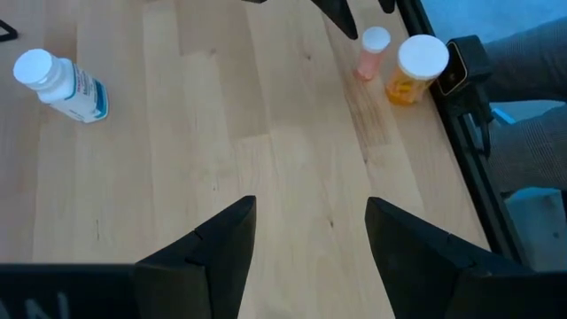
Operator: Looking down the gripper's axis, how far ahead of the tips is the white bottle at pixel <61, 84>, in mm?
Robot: 203 mm.
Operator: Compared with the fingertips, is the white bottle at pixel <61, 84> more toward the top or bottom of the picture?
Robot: Top.
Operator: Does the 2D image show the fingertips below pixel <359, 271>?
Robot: No.
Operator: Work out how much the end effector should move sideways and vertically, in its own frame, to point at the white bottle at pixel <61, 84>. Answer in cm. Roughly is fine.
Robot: Left by 24 cm, up by 3 cm.
